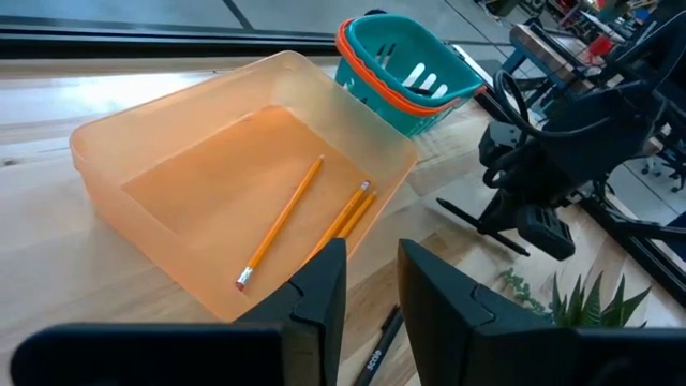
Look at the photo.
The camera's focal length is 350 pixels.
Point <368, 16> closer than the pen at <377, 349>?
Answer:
no
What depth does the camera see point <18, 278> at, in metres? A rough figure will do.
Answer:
0.21 metres
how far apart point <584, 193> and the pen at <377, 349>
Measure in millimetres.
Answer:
542 millimetres
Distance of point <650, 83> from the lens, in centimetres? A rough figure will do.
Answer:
29 centimetres
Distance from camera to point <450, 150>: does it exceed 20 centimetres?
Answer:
yes
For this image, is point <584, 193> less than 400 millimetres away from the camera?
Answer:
no
